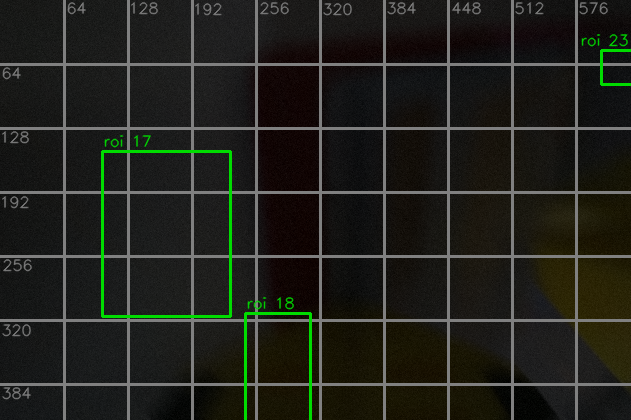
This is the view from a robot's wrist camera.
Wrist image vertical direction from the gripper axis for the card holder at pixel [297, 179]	Up
